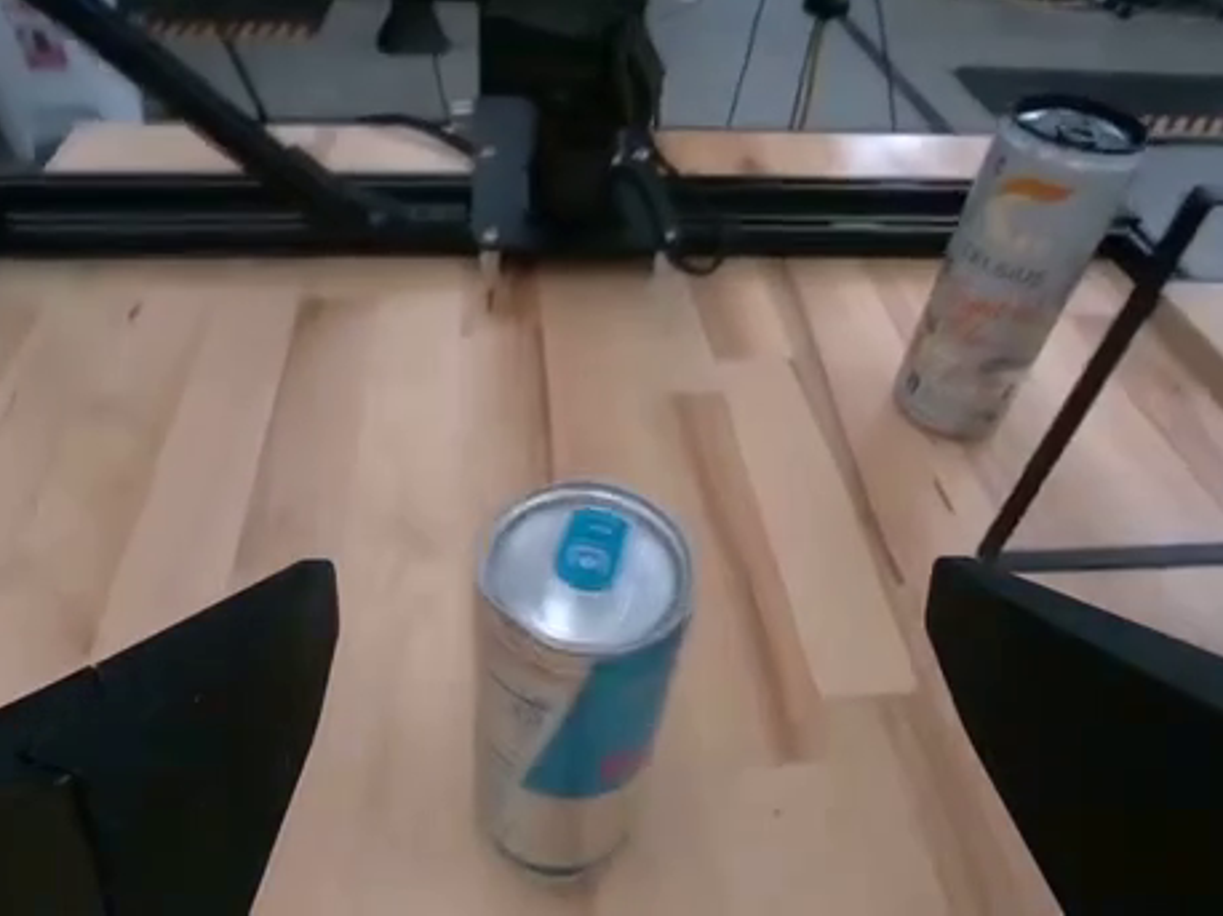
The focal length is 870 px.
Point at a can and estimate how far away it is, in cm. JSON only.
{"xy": [1058, 169], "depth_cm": 34.2}
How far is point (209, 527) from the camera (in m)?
0.376
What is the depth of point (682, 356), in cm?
48.0
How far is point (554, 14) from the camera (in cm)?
43.4
